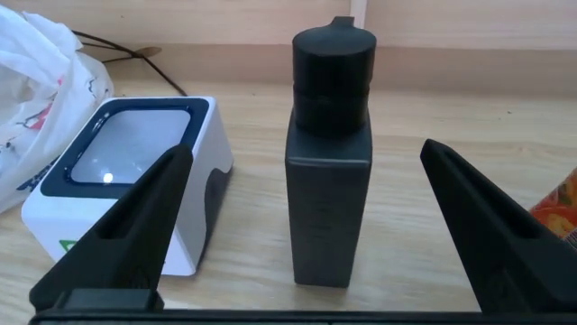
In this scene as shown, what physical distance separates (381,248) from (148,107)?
19.6cm

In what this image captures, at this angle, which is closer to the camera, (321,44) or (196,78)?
(321,44)

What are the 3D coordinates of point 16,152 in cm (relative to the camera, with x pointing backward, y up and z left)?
(-23.5, 0.8, 21.9)

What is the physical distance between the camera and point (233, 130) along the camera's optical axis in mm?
306

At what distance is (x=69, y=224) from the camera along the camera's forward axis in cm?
16.4

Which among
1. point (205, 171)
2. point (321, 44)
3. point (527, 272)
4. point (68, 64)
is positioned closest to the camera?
point (527, 272)

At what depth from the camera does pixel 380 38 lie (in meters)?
0.412

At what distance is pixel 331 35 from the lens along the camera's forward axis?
0.108 meters

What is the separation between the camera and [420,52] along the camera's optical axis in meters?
0.405

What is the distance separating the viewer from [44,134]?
0.835ft

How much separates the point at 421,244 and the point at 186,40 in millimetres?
468

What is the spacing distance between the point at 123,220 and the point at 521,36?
1.617ft

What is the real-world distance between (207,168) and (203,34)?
35.9 centimetres

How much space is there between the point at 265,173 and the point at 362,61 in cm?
16.5

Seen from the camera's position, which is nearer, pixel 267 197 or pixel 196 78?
pixel 267 197

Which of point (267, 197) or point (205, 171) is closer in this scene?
point (205, 171)

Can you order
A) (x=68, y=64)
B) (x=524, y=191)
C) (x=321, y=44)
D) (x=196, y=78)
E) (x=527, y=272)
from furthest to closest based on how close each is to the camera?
(x=196, y=78)
(x=68, y=64)
(x=524, y=191)
(x=321, y=44)
(x=527, y=272)

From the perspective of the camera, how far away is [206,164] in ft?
0.657

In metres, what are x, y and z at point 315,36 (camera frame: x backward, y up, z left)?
(-0.108, 0.046, -0.010)

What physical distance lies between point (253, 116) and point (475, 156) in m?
0.219

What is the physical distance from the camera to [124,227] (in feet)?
0.265

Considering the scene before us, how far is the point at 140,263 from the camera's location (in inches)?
2.98

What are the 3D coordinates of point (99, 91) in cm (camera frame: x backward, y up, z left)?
(-32.0, 7.7, 20.7)
